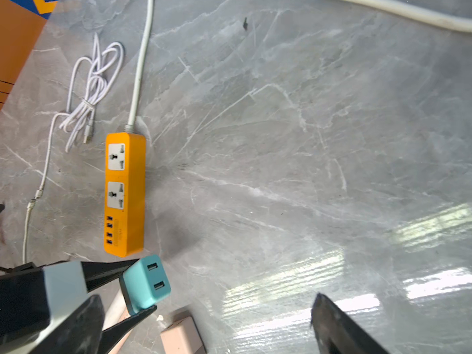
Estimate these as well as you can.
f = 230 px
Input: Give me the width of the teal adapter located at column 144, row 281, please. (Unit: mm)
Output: 48 millimeters
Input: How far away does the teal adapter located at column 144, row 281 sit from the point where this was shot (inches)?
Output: 8.7 inches
